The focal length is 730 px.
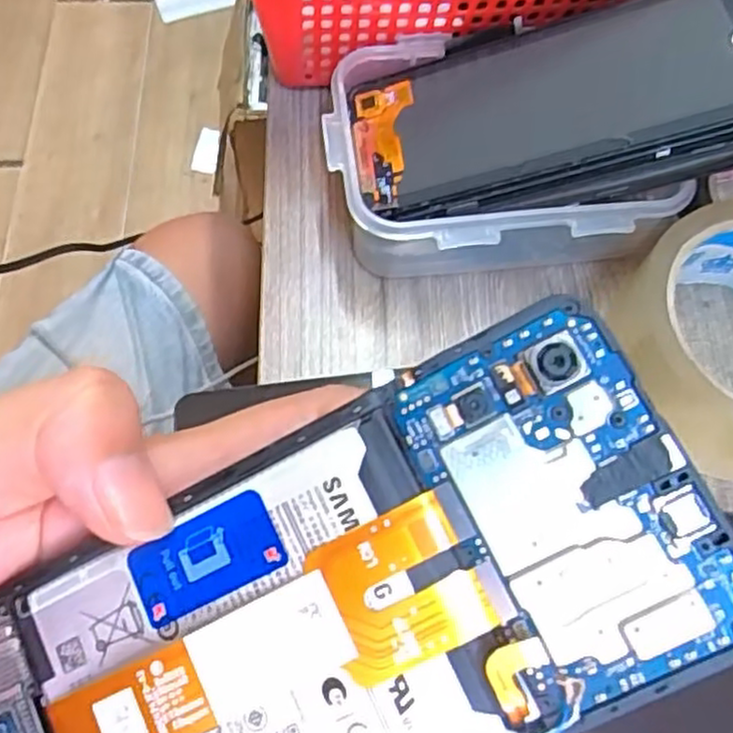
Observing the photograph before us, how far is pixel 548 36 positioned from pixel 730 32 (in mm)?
66

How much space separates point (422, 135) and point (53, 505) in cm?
19.8

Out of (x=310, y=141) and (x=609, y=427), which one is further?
(x=310, y=141)

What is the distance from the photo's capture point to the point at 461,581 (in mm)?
148

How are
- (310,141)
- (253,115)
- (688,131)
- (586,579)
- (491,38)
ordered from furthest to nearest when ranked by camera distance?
(253,115) > (310,141) > (491,38) > (688,131) > (586,579)

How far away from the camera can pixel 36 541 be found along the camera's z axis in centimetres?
16.7

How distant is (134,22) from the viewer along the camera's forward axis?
4.306ft

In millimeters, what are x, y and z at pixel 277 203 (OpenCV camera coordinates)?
(-41, -75, 329)

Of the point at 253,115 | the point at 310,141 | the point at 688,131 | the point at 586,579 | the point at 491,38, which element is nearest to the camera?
the point at 586,579

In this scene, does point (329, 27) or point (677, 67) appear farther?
point (329, 27)

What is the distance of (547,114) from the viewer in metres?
0.270

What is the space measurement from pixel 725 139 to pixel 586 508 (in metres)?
0.176

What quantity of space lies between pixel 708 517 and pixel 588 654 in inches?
1.35

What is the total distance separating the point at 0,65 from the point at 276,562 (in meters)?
1.490

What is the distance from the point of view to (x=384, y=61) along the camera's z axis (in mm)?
308

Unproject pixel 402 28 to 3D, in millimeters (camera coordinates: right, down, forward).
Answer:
(16, -148, 308)

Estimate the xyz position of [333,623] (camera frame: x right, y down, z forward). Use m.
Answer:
(-0.007, 0.051, 0.150)

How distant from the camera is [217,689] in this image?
0.151 meters

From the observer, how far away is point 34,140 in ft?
4.053

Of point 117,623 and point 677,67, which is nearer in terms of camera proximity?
point 117,623

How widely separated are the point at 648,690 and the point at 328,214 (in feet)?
0.783

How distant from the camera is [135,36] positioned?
4.276 feet

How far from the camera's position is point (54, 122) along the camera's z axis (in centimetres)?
125.6
